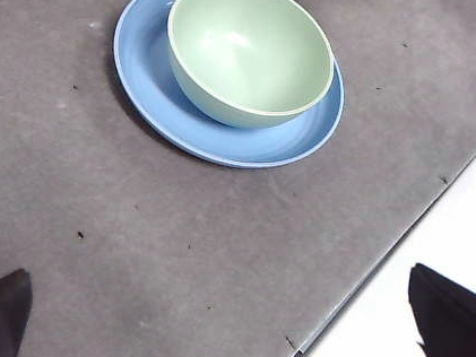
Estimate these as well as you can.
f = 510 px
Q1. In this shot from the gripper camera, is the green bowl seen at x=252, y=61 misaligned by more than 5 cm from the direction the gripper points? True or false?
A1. False

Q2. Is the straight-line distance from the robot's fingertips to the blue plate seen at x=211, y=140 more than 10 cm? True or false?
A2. True

